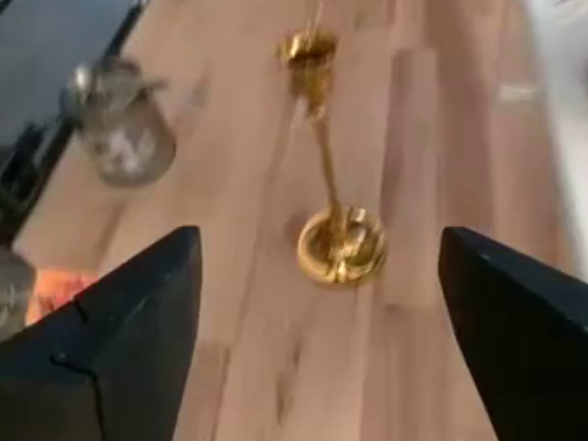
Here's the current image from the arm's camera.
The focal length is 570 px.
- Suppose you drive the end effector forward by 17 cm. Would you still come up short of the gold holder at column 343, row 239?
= yep
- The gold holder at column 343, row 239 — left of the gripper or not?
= nope
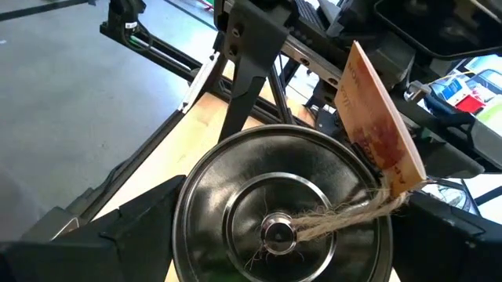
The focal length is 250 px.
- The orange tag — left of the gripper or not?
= nope
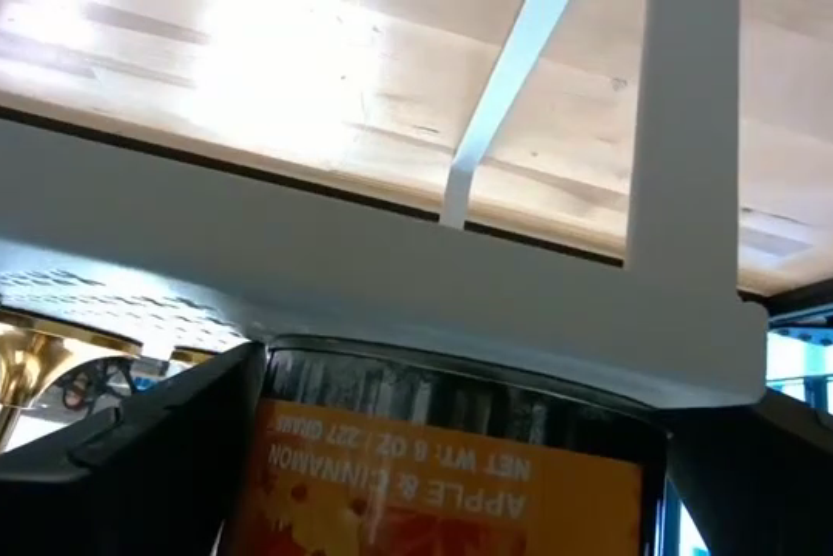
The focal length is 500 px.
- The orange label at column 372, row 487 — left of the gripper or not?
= yep
